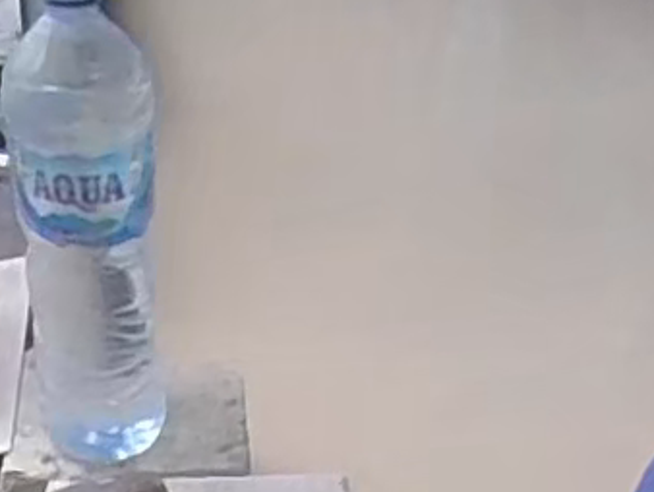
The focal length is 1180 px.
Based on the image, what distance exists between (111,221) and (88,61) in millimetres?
92

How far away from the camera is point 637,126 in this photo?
161.7 centimetres

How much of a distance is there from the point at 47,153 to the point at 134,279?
142 mm

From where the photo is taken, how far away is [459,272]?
177.3 cm

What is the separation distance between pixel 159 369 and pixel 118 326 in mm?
55

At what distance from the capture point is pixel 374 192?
1718 millimetres

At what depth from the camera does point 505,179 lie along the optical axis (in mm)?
1739

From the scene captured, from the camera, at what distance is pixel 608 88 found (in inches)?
64.35

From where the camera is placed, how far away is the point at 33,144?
2.084 ft

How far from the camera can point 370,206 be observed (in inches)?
68.51

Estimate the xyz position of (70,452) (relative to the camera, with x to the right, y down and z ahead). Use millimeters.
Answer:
(-167, 134, 750)

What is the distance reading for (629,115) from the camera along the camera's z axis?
63.74 inches

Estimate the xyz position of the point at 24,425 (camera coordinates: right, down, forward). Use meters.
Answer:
(-0.204, 0.120, 0.776)

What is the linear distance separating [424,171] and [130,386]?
3.165 ft

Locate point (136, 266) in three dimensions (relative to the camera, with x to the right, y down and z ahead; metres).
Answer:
(-0.122, 0.013, 0.749)

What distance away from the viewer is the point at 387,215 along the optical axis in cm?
172.2
